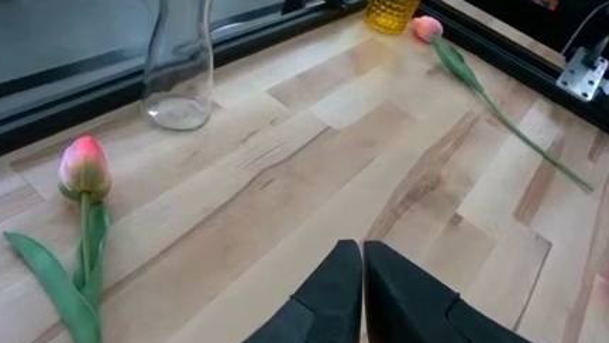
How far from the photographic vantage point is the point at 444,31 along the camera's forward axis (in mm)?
669

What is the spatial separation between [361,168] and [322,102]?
0.096 metres

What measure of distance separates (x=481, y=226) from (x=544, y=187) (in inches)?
4.76

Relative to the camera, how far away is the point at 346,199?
38.5 centimetres

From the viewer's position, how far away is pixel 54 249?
11.44 inches

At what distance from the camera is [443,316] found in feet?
0.218

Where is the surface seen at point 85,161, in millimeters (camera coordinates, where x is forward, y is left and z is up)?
(304, 143, 6)

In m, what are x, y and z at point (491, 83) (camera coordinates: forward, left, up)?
(0.605, -0.251, 0.118)

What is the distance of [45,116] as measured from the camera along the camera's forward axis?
346 millimetres

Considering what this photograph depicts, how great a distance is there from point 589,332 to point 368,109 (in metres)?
0.286

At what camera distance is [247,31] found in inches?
19.90

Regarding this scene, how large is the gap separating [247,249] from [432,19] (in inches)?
18.34

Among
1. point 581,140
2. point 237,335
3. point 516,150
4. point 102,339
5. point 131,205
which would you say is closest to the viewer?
point 102,339

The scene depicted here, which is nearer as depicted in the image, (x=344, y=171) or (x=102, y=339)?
(x=102, y=339)

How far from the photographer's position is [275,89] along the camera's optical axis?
471mm

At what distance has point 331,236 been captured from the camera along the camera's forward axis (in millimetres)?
354

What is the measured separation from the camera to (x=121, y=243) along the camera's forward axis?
305 millimetres

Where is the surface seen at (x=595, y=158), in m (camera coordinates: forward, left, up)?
(0.539, -0.354, 0.016)

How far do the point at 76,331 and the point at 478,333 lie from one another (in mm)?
252

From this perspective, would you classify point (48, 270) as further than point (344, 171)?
No

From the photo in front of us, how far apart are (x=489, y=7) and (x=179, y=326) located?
1.390 meters

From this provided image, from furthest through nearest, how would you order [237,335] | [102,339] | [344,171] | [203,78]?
[344,171] → [203,78] → [237,335] → [102,339]

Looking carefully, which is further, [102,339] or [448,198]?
[448,198]
